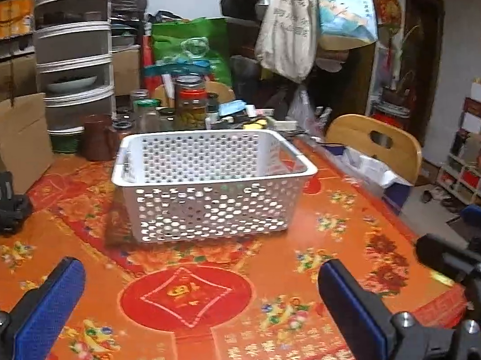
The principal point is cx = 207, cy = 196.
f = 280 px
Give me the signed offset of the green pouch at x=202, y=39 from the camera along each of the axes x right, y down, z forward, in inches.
(0.3, -26.1, 46.8)
